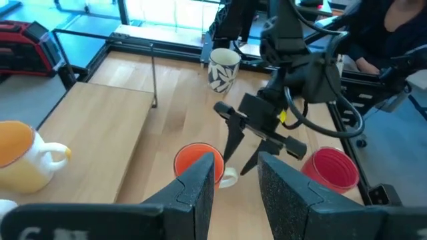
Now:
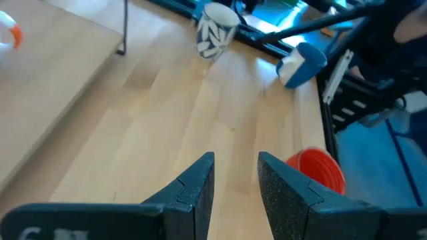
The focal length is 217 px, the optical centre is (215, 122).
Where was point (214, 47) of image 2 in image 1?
[224, 82]
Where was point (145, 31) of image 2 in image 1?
[167, 83]
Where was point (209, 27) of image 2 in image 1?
[217, 69]
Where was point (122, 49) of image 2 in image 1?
[154, 103]
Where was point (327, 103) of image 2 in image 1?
[334, 103]
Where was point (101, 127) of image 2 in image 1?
[155, 167]
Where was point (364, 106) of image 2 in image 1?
[371, 97]
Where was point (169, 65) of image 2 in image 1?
[192, 106]
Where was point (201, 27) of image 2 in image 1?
[211, 70]
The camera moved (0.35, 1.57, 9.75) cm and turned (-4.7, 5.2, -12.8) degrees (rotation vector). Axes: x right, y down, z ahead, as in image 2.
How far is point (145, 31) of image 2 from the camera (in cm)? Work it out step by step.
Match in image 1: (167, 83)
Lens distortion: small
With the camera's turn undone = (167, 83) rotated by (4.7, -5.2, 12.8) degrees = (157, 51)
Parallax in y = 51 - 31 = 20 px
Pixels from centre = 51 - 122 = -71 px
Depth = (focal length * move down - pixels from centre * move ahead) / parallax = (217 * 1.57 - (-71) * 9.75) / 20 = (340.69 - (-692.25)) / 20 = 1032.94 / 20 = 51.6 cm
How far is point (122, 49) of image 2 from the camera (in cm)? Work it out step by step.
Match in image 1: (154, 103)
Lens distortion: small
With the camera's turn undone = (154, 103) rotated by (4.7, -5.2, 12.8) degrees = (139, 68)
Parallax in y = 68 - 49 = 19 px
Pixels from centre = 68 - 122 = -54 px
Depth = (focal length * move down - pixels from centre * move ahead) / parallax = (217 * 1.57 - (-54) * 9.75) / 19 = (340.69 - (-526.5)) / 19 = 867.19 / 19 = 45.6 cm
